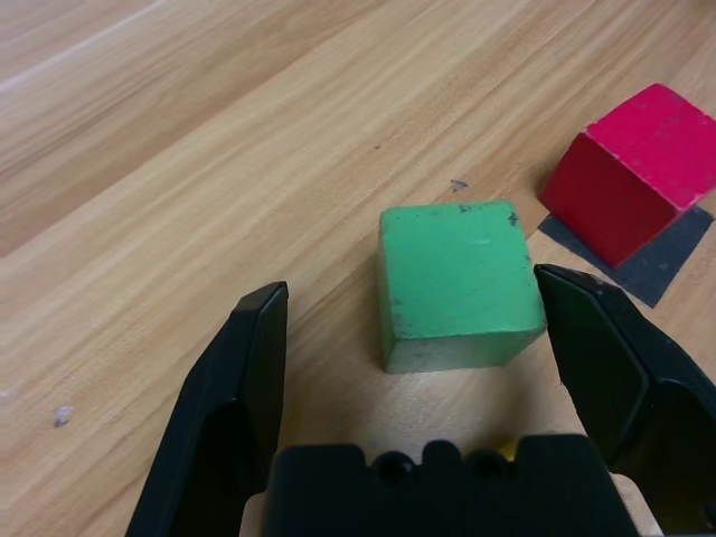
The spot at pixel (497,363) or the spot at pixel (326,143), farther from camera? the spot at pixel (326,143)
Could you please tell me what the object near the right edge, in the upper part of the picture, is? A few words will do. A red or pink cube
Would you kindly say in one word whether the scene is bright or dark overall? Bright
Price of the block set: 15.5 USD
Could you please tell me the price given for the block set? 15.5 USD
am i right that the spot at pixel (648,49) is further from camera than the small green cube near (458,283)
Write 1 for yes and 0 for no. 1
How far away does the spot at pixel (649,47) sit from the point where this was shot? 22.1 centimetres
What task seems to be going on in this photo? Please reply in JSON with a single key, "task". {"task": "gripping a green cube on a wooden surface"}
